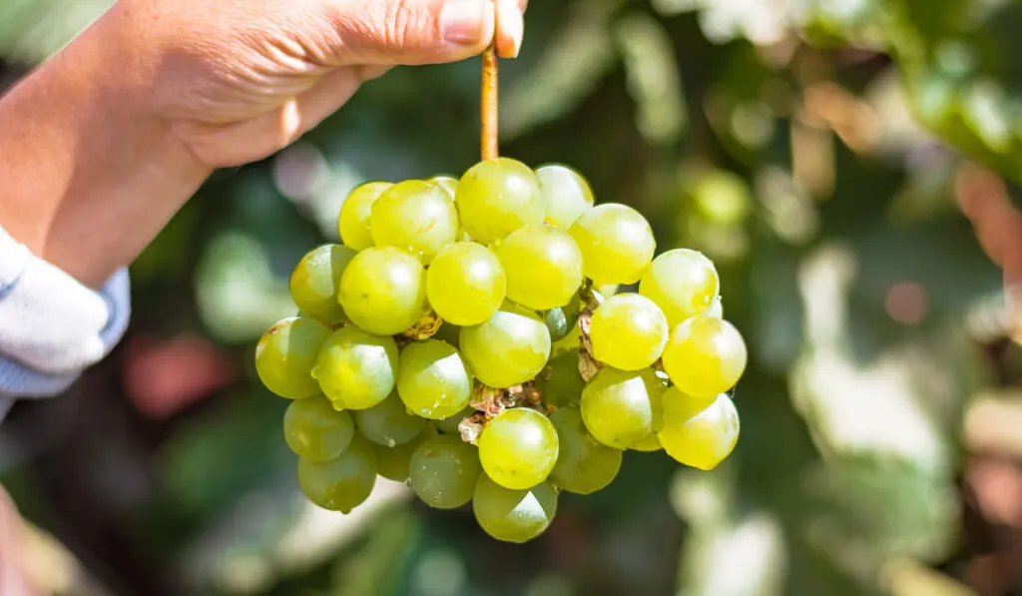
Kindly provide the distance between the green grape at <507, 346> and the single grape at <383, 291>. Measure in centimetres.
It comes to 3.3 cm.
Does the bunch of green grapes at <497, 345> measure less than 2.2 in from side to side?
No.
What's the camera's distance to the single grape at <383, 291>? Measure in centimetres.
Estimated at 33.9 cm.
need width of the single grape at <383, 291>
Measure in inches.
Approximately 0.8 in.
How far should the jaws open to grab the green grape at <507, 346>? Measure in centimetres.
About 2.1 cm.
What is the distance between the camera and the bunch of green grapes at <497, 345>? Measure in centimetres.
It's 34.5 cm away.
